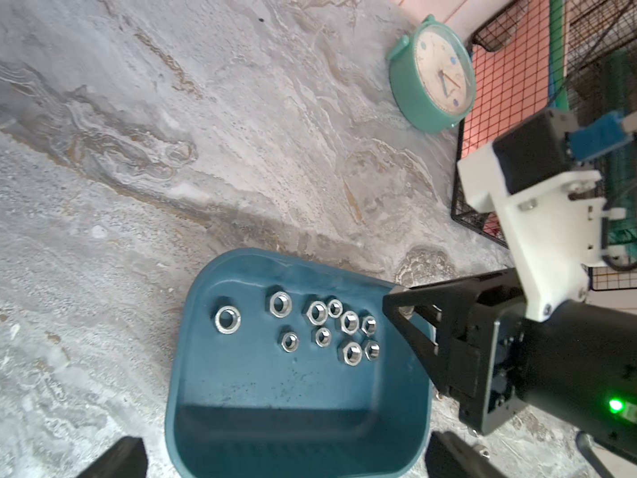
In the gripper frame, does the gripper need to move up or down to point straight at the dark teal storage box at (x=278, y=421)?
In the gripper's own frame, pointing straight at the dark teal storage box at (x=278, y=421) requires the gripper to move down.
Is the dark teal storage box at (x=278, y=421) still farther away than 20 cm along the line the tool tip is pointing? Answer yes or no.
No
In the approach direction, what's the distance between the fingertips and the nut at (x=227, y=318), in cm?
Around 16.7 cm to go.
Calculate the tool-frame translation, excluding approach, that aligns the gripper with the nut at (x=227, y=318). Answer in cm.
In gripper coordinates, pointing the fingers straight at the nut at (x=227, y=318) calls for a shift of 5.4 cm left and 7.1 cm down.
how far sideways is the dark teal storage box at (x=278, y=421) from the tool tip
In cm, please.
0.8 cm left to line up with the dark teal storage box at (x=278, y=421).
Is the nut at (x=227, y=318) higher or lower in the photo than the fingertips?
The nut at (x=227, y=318) is higher in the photo.
